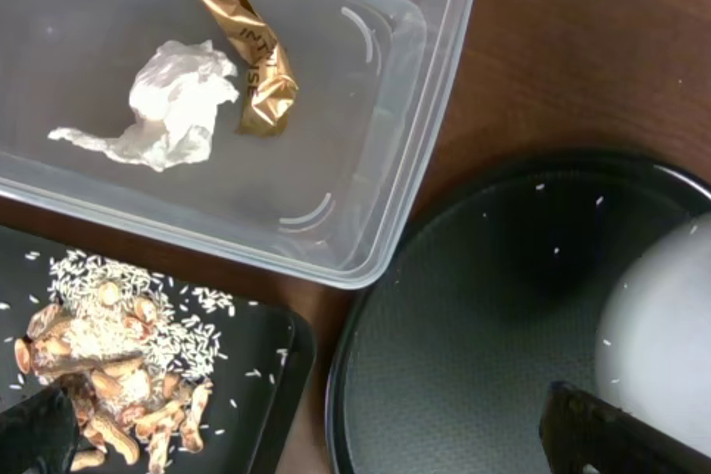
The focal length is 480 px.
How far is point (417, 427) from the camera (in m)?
0.351
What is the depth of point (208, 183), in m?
0.318
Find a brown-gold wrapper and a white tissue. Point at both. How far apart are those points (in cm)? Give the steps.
Brown-gold wrapper: at (271, 80), depth ≈ 28.4 cm
White tissue: at (180, 92), depth ≈ 26.1 cm
Gap across the image ≈ 5.0 cm
Depth gap = 28.4 - 26.1 = 2.3 cm
Straight-line distance = √(gap across the image² + depth gap²) = √(5.0² + 2.3²) = 5.5 cm
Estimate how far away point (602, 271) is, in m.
0.357
